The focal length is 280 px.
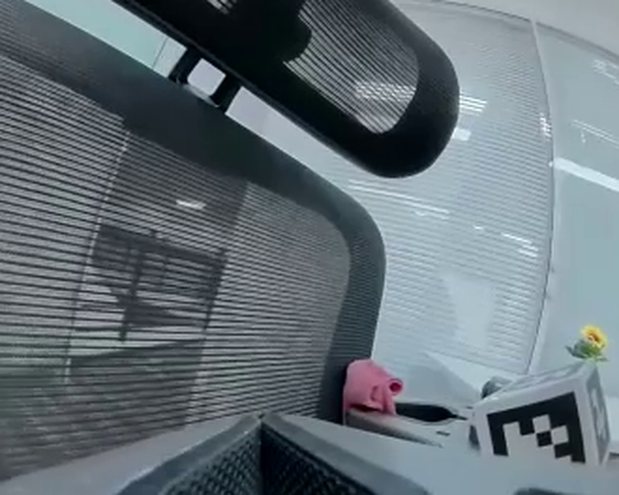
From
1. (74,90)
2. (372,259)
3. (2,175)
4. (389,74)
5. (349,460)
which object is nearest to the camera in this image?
(349,460)

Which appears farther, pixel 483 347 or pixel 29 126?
pixel 483 347

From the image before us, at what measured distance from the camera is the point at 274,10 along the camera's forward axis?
6.81 inches

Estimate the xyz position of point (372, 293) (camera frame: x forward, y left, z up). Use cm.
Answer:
(35.1, -7.9, -5.6)

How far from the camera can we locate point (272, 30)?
0.179 meters

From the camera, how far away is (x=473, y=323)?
890mm

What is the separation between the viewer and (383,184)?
1.027m

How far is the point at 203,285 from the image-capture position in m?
0.201

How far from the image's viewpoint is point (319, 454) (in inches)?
2.85

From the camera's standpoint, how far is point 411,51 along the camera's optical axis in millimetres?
237

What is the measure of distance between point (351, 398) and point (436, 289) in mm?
794

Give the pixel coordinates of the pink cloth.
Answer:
(368, 389)

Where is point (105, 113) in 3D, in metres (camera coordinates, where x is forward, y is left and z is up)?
(0.145, 0.126, 0.090)

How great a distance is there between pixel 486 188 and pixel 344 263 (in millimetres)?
901

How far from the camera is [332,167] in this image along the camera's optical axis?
1072 mm

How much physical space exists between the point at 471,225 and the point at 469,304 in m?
0.267

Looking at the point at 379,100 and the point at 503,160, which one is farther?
the point at 503,160

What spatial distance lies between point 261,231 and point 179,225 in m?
0.079
